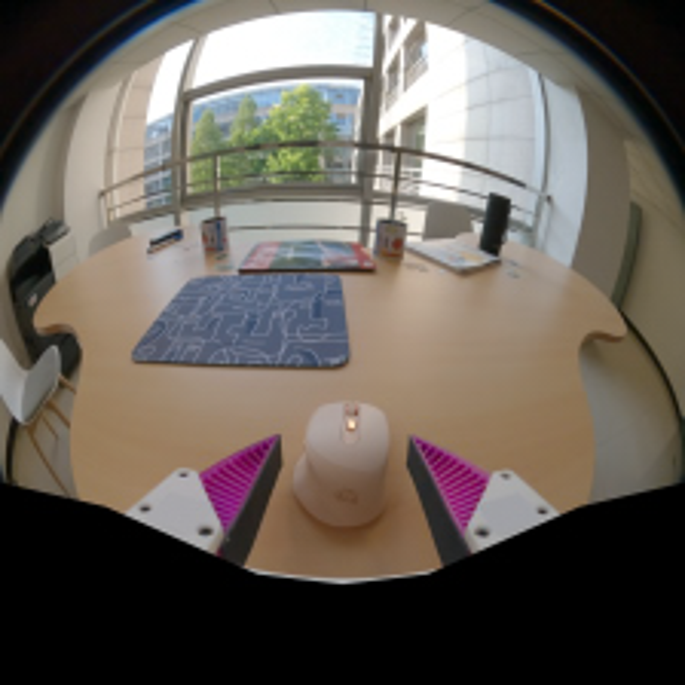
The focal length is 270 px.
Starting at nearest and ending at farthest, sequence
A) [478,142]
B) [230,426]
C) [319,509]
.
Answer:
[319,509] → [230,426] → [478,142]

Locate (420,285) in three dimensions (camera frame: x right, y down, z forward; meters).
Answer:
(0.148, -0.106, 0.489)

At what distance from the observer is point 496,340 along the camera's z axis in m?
0.36

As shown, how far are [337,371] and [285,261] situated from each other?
1.081ft

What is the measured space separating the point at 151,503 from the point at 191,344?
283 millimetres

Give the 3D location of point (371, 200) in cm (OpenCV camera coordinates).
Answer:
(20.7, -102.4, 174.3)

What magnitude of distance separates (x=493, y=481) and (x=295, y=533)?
14.2 cm

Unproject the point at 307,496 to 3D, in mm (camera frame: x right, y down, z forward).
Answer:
(-25, 110, 166)

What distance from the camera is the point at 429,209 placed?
1.38 meters

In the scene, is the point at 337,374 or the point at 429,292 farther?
the point at 429,292

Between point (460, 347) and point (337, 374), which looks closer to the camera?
point (337, 374)

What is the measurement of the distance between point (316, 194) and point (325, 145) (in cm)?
39.4

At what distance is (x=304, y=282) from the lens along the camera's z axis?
458 millimetres

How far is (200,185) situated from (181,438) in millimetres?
2192

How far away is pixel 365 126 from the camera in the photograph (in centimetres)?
141.9

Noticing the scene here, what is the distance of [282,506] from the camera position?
0.561 feet

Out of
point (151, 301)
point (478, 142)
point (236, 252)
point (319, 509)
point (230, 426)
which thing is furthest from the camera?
point (478, 142)

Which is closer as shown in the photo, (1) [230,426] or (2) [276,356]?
(1) [230,426]

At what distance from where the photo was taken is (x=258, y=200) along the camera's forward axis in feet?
5.62

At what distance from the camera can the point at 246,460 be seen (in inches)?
4.65

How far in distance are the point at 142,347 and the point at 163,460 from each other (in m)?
0.19

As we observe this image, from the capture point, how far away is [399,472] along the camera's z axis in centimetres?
20.0

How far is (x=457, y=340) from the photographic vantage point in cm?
35.2
